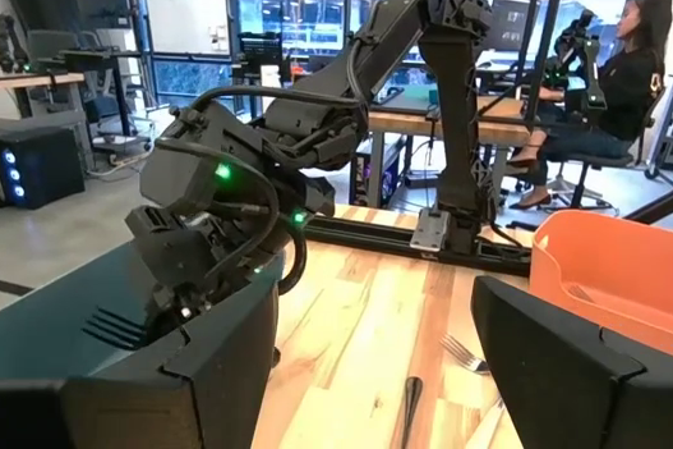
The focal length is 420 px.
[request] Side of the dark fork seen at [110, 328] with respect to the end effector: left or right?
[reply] Left
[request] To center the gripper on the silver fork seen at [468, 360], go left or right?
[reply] Right
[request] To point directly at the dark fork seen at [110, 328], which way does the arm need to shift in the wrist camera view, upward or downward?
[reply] Down
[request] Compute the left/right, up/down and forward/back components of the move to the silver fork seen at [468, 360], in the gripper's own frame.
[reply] Right: 13.9 cm, then down: 25.4 cm, then forward: 29.5 cm
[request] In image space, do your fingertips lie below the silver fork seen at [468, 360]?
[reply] No
